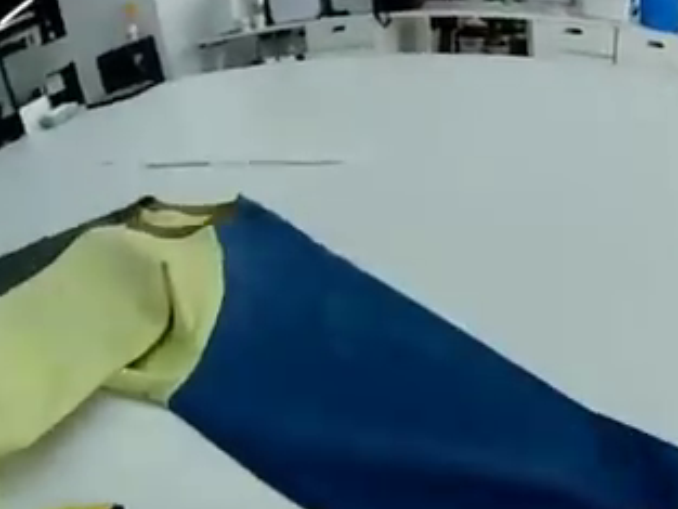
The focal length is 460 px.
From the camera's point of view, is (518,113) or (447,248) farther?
(518,113)

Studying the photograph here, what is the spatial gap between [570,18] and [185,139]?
191.1cm

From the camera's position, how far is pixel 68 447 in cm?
20.1

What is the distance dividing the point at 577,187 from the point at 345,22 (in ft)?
7.072

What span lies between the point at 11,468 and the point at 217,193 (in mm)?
316

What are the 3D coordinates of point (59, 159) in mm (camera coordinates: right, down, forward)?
(-538, -195, 753)

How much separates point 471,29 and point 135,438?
15.973 ft

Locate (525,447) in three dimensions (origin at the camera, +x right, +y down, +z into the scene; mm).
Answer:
(77, 79, 166)

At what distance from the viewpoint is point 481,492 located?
0.152 metres

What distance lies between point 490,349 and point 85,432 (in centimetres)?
22.2

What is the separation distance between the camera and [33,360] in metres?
0.250

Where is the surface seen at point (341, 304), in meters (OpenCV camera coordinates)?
(0.001, 0.029, 0.268)

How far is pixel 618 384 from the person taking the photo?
18.3 cm

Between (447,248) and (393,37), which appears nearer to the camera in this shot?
(447,248)

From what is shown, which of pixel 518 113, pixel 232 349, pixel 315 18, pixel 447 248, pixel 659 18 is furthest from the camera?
pixel 315 18

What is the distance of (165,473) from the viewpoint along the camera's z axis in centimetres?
18.3

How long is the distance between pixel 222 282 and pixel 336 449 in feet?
0.496

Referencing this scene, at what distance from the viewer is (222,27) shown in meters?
2.550

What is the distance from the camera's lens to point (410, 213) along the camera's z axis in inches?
13.74

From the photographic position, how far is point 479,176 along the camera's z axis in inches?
15.28

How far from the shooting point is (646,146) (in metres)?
0.413

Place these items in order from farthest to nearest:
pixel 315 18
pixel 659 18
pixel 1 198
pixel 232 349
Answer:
pixel 315 18 → pixel 659 18 → pixel 1 198 → pixel 232 349

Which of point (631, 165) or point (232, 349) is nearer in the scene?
point (232, 349)
